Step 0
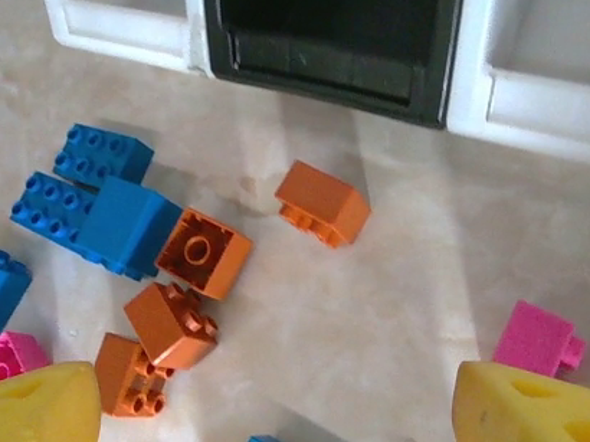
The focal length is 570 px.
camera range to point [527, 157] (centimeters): 24.7
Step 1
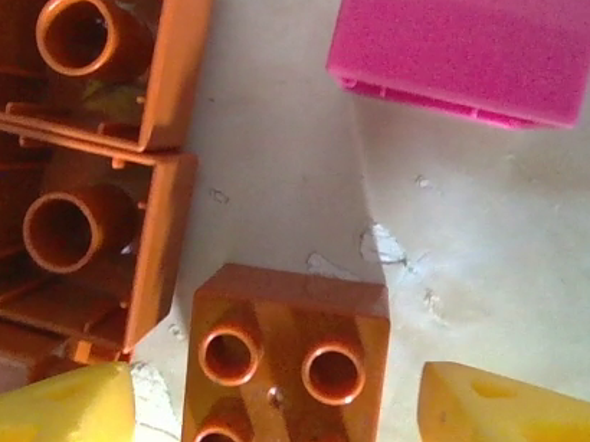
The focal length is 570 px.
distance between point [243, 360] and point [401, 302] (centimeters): 3.3
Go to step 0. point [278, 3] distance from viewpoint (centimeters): 29.4
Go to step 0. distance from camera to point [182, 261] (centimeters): 26.9
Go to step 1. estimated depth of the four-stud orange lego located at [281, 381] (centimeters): 9.2
